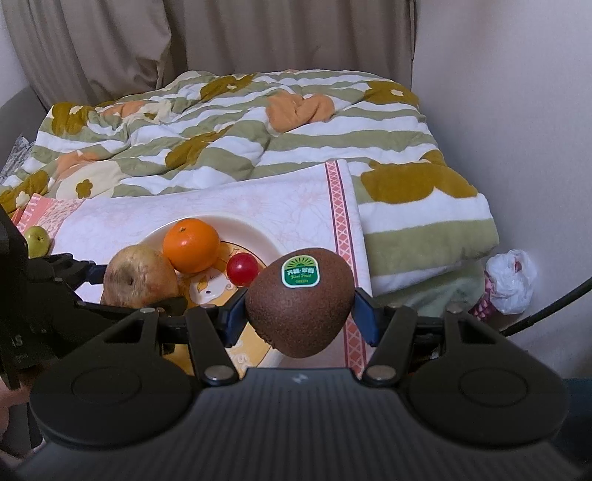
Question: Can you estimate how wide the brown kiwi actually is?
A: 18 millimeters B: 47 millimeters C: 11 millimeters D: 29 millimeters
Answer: B

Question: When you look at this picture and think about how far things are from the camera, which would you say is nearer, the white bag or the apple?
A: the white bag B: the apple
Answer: B

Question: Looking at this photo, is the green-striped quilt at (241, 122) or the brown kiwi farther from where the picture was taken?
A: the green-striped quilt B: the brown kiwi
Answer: A

